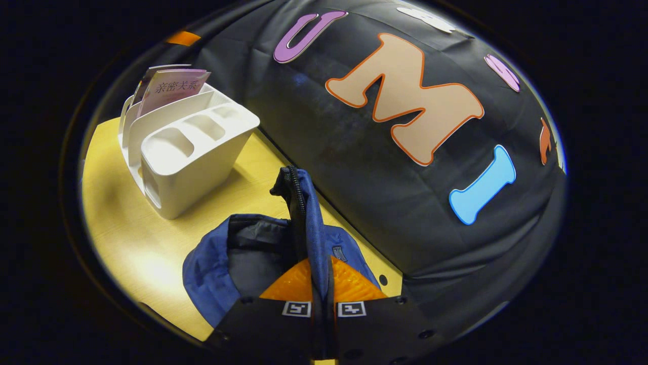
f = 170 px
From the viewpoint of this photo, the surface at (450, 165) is 31.9 cm away.
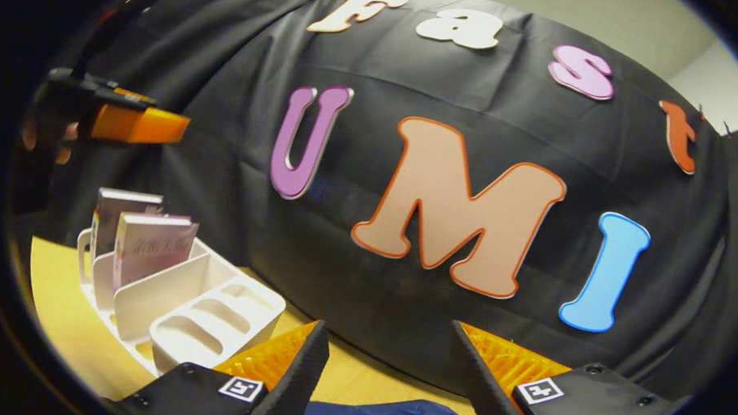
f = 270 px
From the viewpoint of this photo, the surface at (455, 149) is 45.6 cm away.
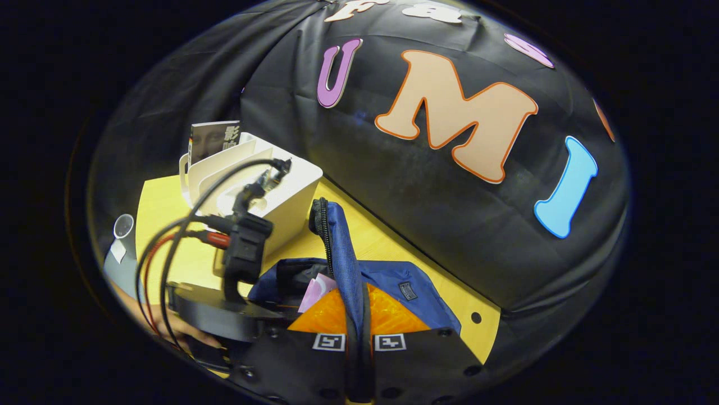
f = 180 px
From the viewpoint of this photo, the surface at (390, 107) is 39.3 cm away.
